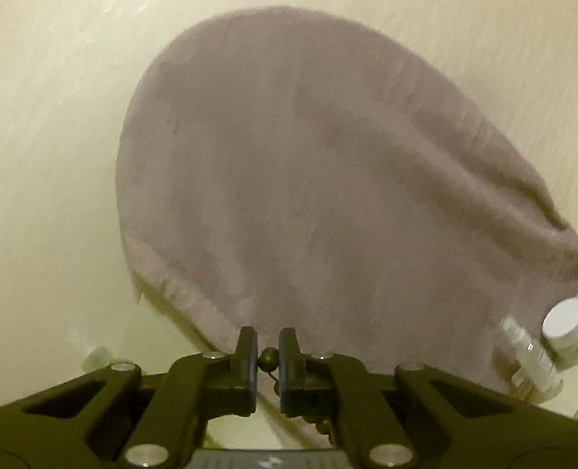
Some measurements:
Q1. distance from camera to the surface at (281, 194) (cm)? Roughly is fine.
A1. 39 cm

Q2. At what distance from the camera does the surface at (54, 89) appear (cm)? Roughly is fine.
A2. 36 cm

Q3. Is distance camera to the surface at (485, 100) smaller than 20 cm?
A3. No

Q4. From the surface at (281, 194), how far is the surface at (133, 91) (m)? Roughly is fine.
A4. 0.18 m

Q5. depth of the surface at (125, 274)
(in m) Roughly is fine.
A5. 0.36 m

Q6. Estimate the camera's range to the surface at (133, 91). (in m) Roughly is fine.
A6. 0.38 m

